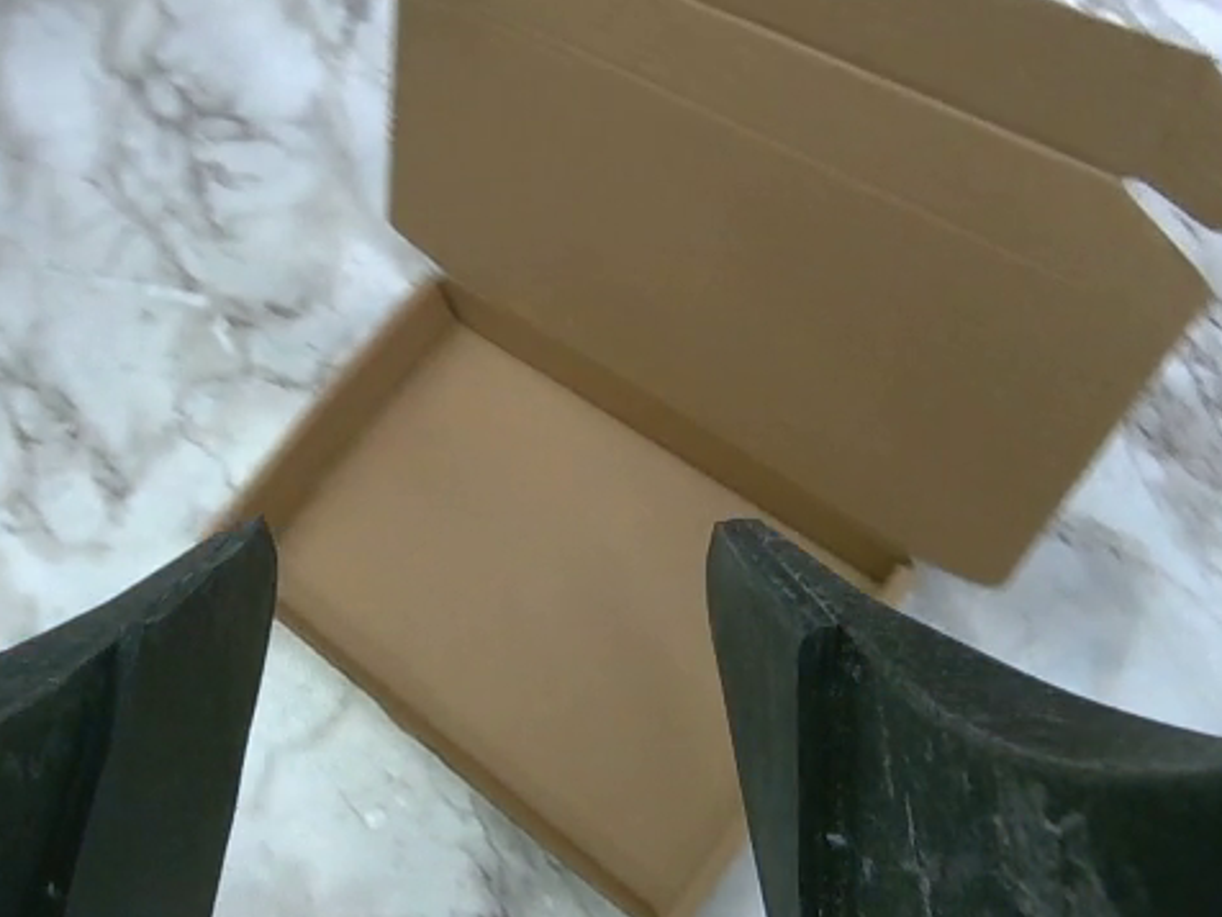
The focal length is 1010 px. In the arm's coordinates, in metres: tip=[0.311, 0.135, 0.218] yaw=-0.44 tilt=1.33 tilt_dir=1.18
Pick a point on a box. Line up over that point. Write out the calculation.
Box: pixel (763, 191)
Where the gripper would land: (630, 732)
Offset right in the image ≈ 0.054 m
Offset up in the image ≈ 0.125 m
Image right, in the arm's axes = (cos(yaw), sin(yaw)) = (cos(-0.44), sin(-0.44)) = (0.905, -0.426)
Image up, in the arm's axes = (-sin(yaw), cos(yaw)) = (0.426, 0.905)
Move = offset right × image right + offset up × image up = 0.054 × (0.905, -0.426) + 0.125 × (0.426, 0.905) = (0.102, 0.090) m
Goal = tip + move = (0.311, 0.135) + (0.102, 0.090) = (0.413, 0.225) m
Length of the move = √(0.102² + 0.090²) = 0.136 m
Lined up already (within 0.02 m)? 0.136 ≥ 0.02, so no
